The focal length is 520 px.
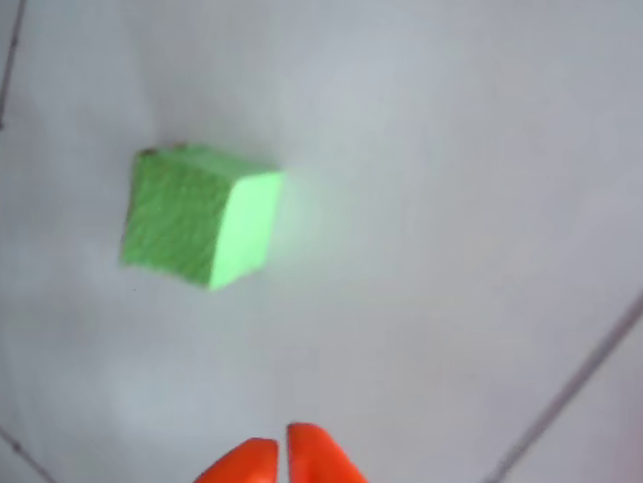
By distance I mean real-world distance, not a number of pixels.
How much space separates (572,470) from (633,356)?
3.6 centimetres

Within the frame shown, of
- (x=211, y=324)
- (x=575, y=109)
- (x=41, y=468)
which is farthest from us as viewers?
(x=41, y=468)

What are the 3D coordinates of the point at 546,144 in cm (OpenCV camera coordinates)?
(5.3, -2.3, 13.1)

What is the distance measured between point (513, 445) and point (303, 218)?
0.085 meters

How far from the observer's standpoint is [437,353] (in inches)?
6.04

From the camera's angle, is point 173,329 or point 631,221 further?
point 173,329

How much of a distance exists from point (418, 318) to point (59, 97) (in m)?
0.142

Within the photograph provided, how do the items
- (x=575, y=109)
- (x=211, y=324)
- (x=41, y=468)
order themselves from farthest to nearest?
(x=41, y=468) > (x=211, y=324) > (x=575, y=109)

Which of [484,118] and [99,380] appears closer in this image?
[484,118]

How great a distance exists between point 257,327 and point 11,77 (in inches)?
5.07

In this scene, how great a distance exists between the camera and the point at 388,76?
13.9 cm

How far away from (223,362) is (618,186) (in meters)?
0.127

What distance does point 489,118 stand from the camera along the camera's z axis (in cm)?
13.4

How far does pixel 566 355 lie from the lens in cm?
14.1

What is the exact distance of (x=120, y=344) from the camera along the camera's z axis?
19.5 centimetres

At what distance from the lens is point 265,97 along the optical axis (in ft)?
0.498

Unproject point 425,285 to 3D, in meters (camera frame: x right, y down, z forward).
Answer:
(0.029, 0.012, 0.150)

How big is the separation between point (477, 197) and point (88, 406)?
0.171 meters

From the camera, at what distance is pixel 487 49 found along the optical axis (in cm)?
13.0

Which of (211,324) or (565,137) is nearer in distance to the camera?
(565,137)

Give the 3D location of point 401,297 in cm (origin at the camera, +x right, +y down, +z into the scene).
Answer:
(2.2, 1.6, 15.3)

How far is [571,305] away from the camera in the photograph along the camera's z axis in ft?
0.452

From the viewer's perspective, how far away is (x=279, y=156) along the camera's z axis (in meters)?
0.155
